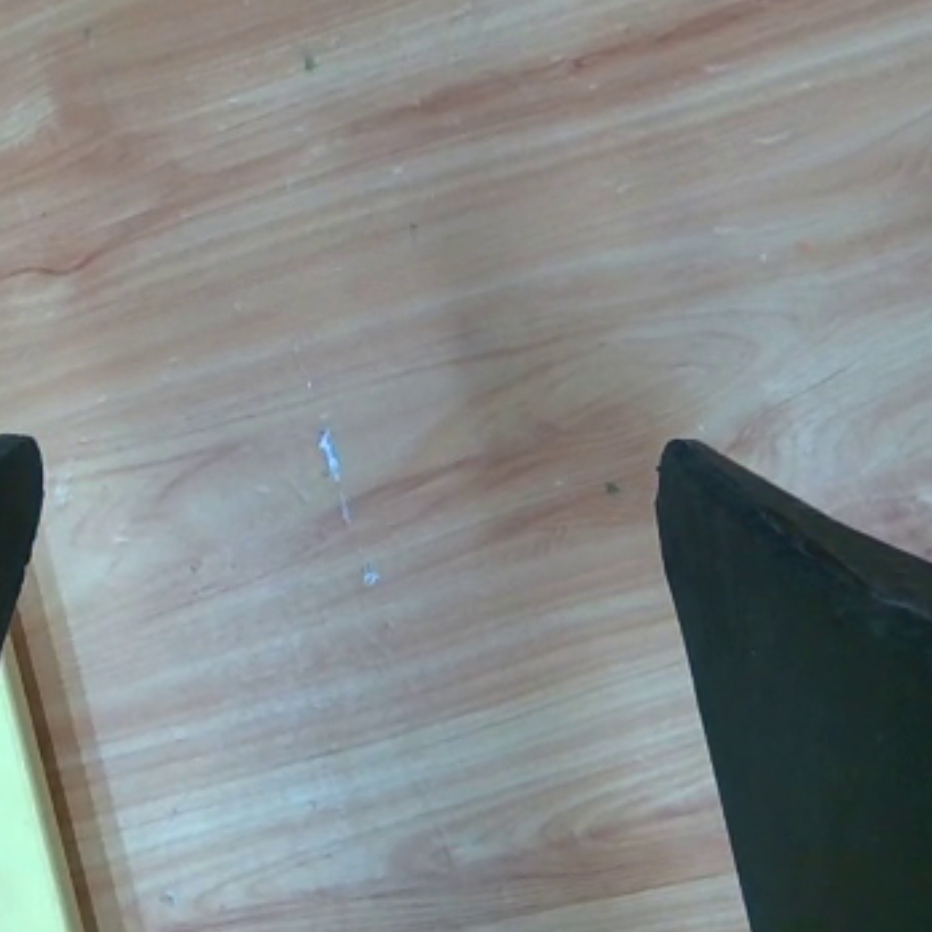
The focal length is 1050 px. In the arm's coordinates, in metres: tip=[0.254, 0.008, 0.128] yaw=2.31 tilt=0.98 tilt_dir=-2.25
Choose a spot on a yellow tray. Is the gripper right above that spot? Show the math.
Yellow tray: at (1, 919)
Spot straight below the gripper: (461, 452)
Error right in the image ≈ -0.125 m
Error up in the image ≈ -0.127 m
Image right, in the arm's axes = (cos(yaw), sin(yaw)) = (cos(2.31), sin(2.31)) = (-0.674, 0.739)
Image up, in the arm's axes = (-sin(yaw), cos(yaw)) = (-0.739, -0.674)
Move = error right × image right + error up × image up = -0.125 × (-0.674, 0.739) + (-0.127) × (-0.739, -0.674) = (0.178, -0.007) m
Target = tip + move = (0.254, 0.008) + (0.178, -0.007) = (0.432, 0.001) m
Distance to move = √(0.178² + (-0.007)²) = 0.178 m
Lined up (within 0.02 m)? 0.178 ≥ 0.02, so no
